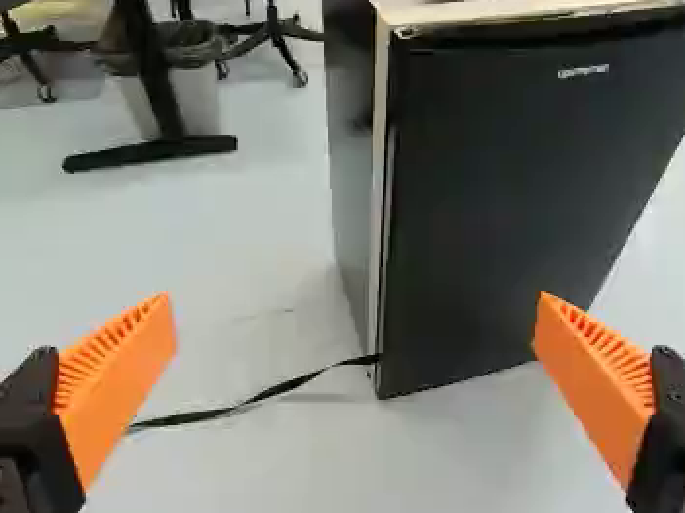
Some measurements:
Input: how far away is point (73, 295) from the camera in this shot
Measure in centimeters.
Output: About 122.7 cm
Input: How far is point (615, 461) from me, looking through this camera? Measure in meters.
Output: About 0.133 m
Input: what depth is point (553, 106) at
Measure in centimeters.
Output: About 55.3 cm
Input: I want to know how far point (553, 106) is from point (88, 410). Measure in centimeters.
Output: About 58.0 cm
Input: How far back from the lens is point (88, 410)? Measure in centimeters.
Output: About 13.3 cm
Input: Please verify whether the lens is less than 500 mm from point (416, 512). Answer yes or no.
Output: No
